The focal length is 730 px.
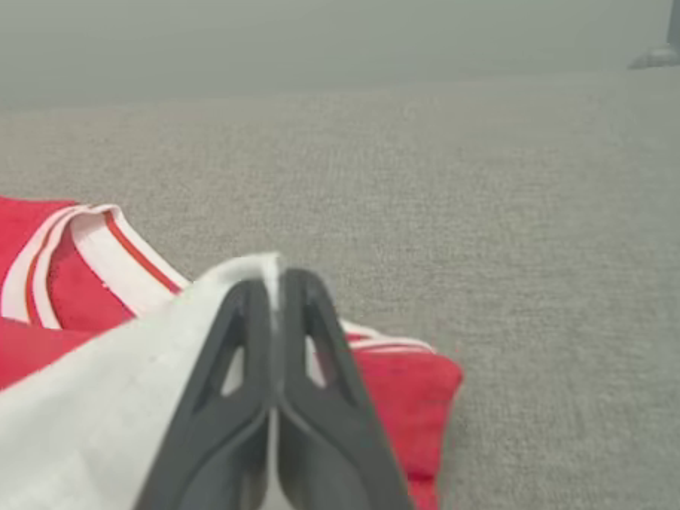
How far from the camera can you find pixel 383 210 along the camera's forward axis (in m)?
0.276

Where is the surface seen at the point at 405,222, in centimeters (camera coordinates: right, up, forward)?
(2.3, 1.2, 27.0)

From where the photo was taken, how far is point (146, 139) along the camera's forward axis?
34.5 cm

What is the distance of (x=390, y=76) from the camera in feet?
2.170

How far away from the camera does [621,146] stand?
0.302 metres

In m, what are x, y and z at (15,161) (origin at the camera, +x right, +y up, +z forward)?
(-0.159, 0.045, 0.343)

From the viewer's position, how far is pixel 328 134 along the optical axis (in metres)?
0.335

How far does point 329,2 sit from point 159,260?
43.1cm

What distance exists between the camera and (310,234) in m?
0.268

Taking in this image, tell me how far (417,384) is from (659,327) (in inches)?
3.11

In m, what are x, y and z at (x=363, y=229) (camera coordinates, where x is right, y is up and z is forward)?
(0.008, 0.010, 0.267)

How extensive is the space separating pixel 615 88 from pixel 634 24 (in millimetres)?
318

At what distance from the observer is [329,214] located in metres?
0.277

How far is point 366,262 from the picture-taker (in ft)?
0.831

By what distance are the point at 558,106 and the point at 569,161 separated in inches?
2.07

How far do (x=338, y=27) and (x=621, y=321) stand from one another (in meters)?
0.472

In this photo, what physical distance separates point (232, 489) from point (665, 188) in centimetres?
24.5

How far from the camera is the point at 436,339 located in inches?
8.80
